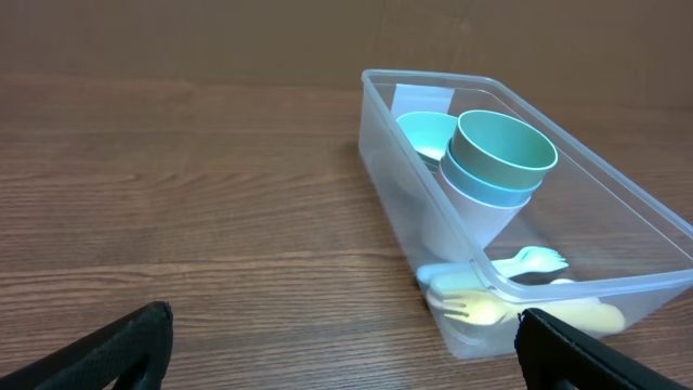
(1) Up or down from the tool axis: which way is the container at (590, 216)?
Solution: Down.
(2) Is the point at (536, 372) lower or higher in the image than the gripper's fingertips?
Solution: Lower.
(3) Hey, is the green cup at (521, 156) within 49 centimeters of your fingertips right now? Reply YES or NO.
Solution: YES.
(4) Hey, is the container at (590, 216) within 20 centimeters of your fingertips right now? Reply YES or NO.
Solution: NO.
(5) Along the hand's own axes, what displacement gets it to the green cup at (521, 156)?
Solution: Right 14.4 centimeters, then down 2.6 centimeters, then forward 20.4 centimeters.
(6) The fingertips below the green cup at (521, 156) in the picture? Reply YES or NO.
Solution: YES.
